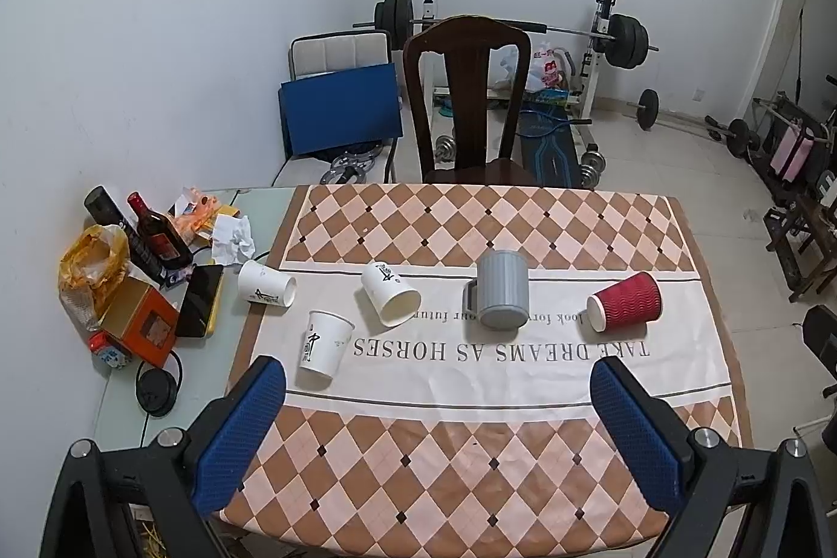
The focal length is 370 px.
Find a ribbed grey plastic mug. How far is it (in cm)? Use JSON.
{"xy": [502, 291], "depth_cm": 53.5}
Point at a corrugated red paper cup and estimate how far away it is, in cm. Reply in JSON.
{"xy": [625, 302], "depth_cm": 52.0}
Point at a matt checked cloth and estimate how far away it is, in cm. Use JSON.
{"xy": [481, 451], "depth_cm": 45.5}
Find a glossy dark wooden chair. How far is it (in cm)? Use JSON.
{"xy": [471, 81], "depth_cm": 111.6}
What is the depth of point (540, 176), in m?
1.731
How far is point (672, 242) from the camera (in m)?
0.679
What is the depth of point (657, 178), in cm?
194.6
